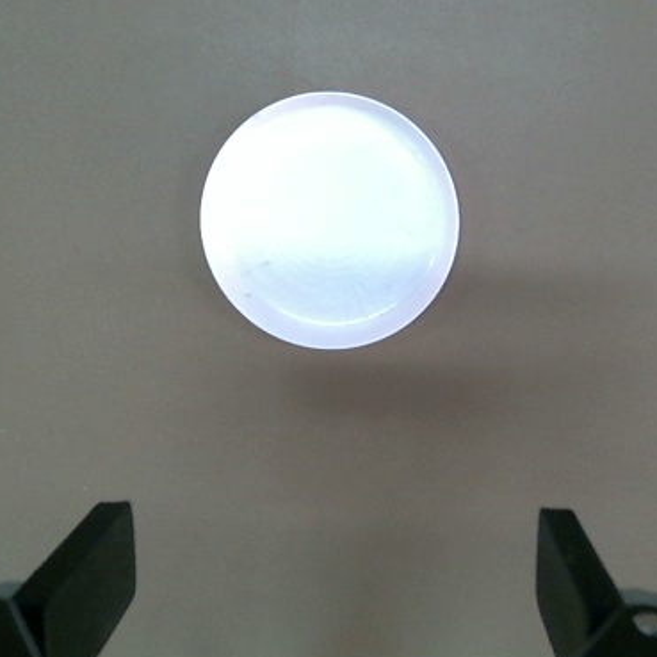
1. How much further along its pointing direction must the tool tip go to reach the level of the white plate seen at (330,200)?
About 35.1 cm
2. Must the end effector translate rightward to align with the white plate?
No
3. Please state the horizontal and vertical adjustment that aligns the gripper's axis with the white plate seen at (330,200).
2.7 cm left, 7.3 cm up
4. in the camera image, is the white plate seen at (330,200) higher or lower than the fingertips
Higher
